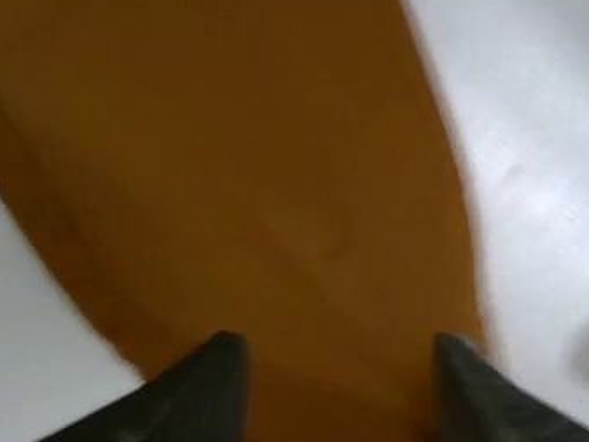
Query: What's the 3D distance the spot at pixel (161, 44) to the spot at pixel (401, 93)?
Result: Around 95 mm, point to point.
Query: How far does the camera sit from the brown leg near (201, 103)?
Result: The camera is 275 mm from the brown leg near (201, 103).
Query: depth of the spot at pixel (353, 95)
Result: The spot at pixel (353, 95) sits about 277 mm away.
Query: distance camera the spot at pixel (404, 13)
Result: The camera is 278 mm from the spot at pixel (404, 13).
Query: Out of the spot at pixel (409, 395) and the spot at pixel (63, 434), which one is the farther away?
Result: The spot at pixel (409, 395) is deeper.
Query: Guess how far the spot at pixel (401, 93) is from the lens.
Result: The depth is 279 mm.
